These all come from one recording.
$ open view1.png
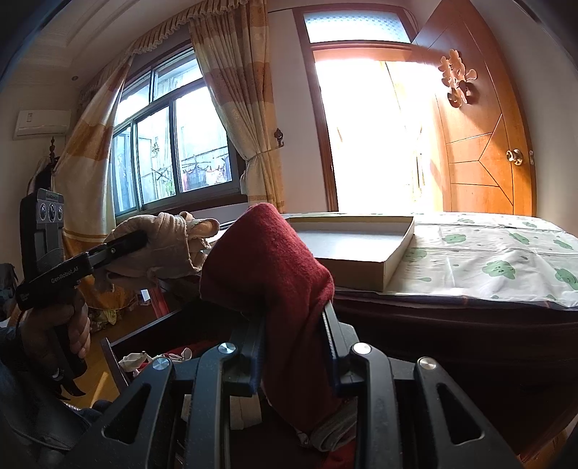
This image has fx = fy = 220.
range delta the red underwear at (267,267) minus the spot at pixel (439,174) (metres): -1.048
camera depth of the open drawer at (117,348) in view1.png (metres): 0.238
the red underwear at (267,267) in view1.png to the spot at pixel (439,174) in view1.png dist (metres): 1.517
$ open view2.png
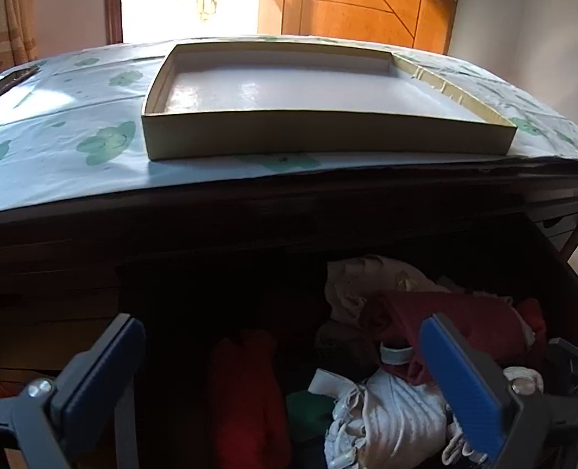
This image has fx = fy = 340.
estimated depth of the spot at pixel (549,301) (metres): 0.270
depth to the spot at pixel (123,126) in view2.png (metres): 0.219
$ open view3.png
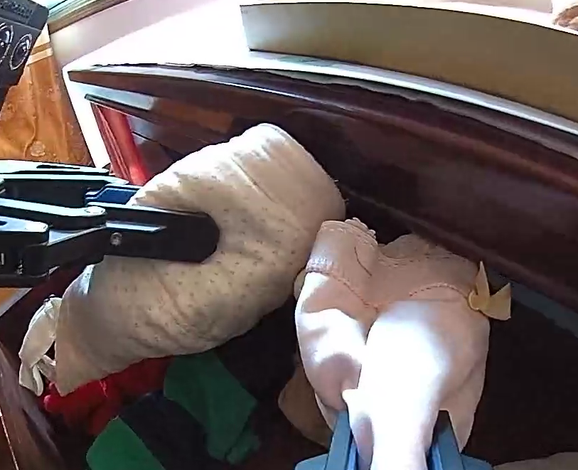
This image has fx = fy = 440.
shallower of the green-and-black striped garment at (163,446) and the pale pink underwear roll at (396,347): pale pink underwear roll
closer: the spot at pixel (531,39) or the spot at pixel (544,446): spot at pixel (531,39)
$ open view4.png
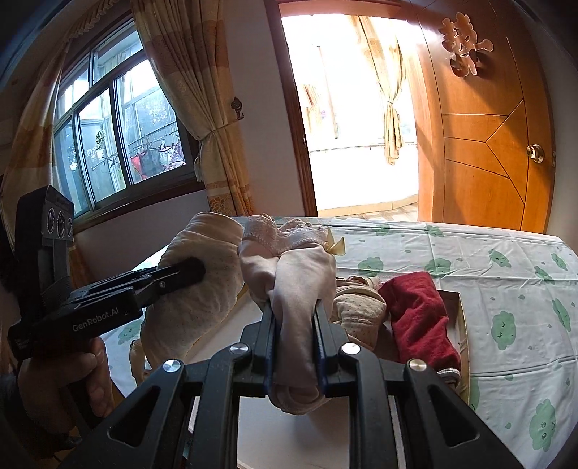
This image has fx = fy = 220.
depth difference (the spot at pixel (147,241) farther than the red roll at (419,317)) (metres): 1.102
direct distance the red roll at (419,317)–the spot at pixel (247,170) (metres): 1.080
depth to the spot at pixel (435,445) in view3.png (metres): 0.091
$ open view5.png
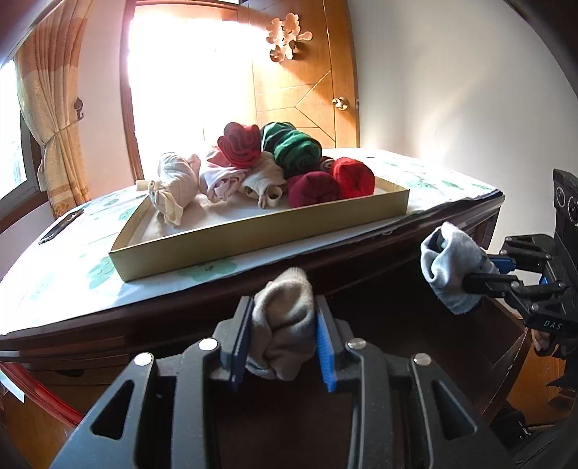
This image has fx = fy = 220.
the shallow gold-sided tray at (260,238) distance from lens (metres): 0.179
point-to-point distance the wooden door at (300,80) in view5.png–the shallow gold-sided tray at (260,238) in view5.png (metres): 1.147
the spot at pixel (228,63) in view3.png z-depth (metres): 0.248
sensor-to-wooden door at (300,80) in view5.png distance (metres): 0.909
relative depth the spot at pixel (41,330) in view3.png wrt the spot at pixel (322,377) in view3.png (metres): 0.140
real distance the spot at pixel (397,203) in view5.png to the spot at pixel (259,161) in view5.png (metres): 0.181
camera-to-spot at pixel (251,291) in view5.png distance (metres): 0.157
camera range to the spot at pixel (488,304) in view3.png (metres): 0.137
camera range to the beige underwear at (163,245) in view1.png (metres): 0.189
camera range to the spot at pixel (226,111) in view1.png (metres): 1.130
